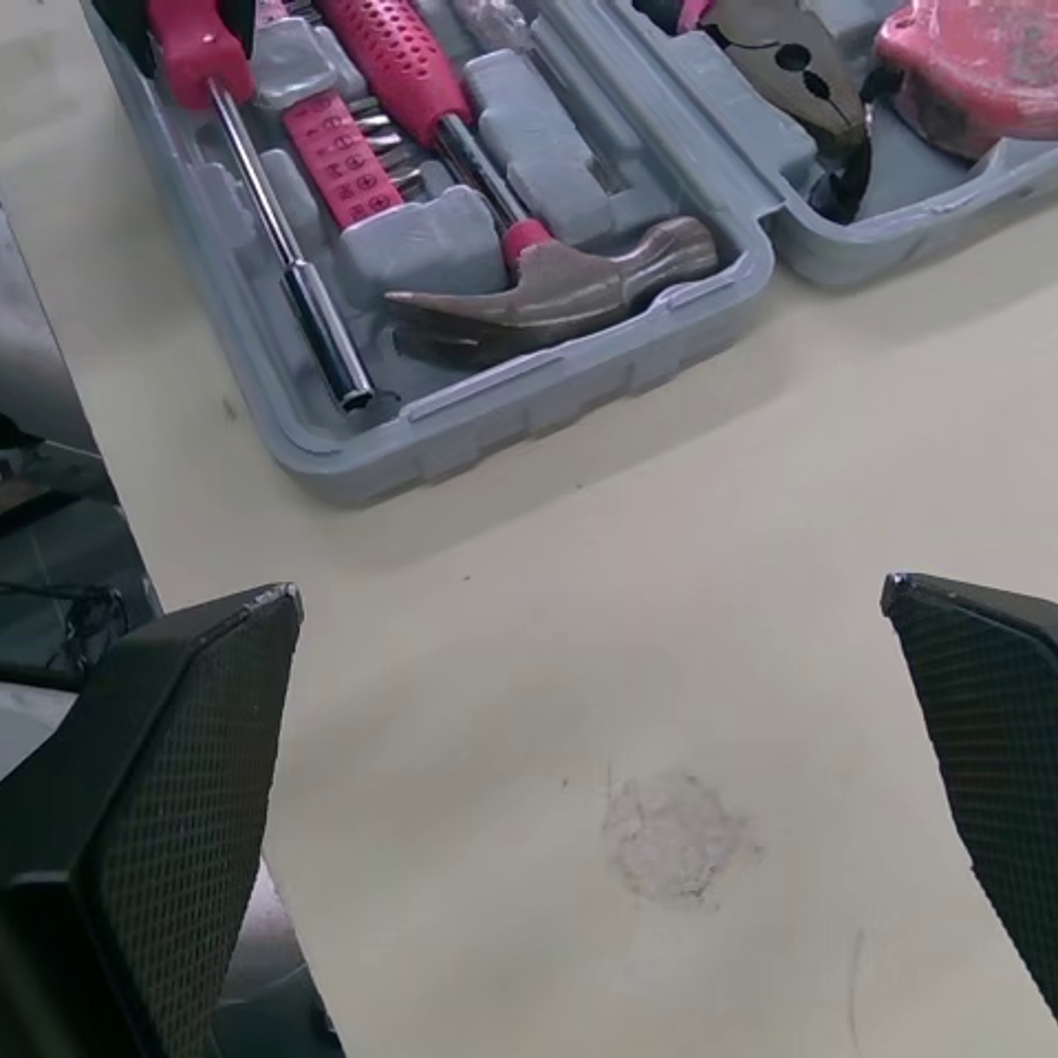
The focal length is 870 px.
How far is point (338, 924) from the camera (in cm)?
15.1
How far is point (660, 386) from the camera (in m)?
0.20
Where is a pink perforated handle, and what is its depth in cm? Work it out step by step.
Location: (201, 45)
Opposite edges: (164, 61), (234, 39)
Size in pixels = √((234 − 164)² + (61 − 39)²) = 73 px
Actual size ≈ 1.7 cm
Depth = focal length × actual size ÷ size in pixels = 870 × 1.7 ÷ 73 = 20.3 cm
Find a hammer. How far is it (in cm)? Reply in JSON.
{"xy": [567, 296], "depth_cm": 19.2}
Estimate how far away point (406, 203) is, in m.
0.21
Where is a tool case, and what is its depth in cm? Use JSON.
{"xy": [627, 126], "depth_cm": 21.7}
